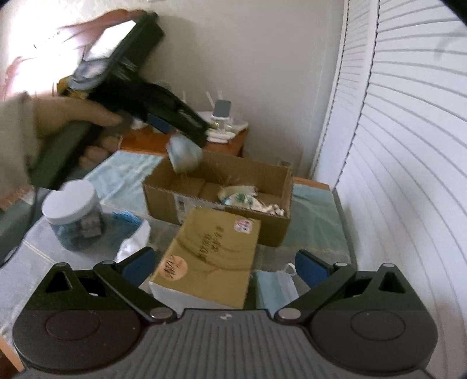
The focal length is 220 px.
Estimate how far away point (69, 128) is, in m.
0.141
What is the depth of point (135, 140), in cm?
74.8
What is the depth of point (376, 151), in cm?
31.1
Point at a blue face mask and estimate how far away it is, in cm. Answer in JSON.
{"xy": [276, 290], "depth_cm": 22.6}
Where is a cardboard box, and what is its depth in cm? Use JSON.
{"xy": [203, 270], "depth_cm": 21.3}
